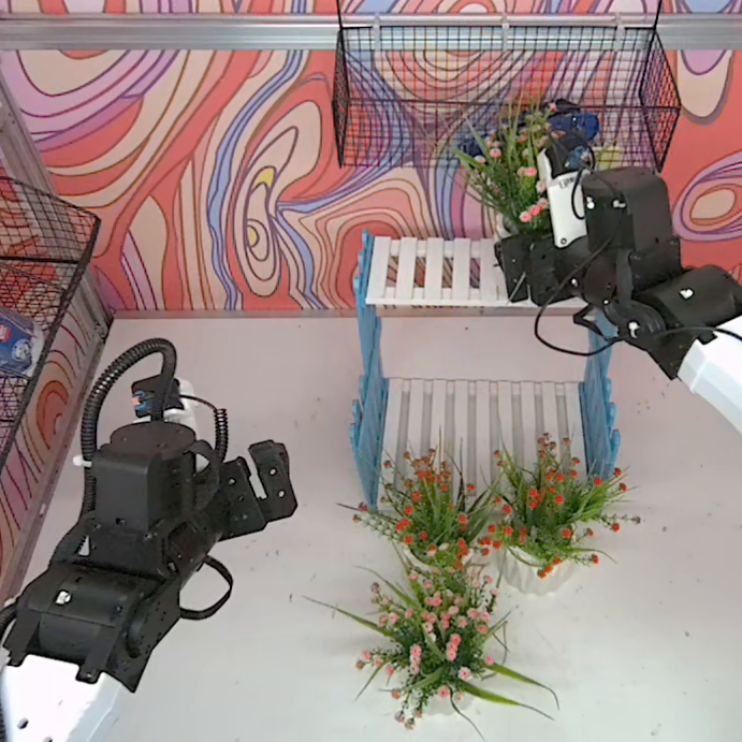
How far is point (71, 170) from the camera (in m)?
1.06
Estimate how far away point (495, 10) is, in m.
0.92
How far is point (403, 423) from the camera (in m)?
1.07
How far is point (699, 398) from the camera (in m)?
0.59
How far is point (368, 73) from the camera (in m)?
0.98
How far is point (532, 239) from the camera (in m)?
0.72
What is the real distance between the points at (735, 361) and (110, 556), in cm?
45.2
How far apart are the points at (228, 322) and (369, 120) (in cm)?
42.0
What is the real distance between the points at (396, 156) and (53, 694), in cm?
80.1
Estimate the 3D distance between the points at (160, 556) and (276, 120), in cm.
67.4
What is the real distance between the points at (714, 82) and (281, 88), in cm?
54.2
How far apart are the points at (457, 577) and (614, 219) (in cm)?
37.4
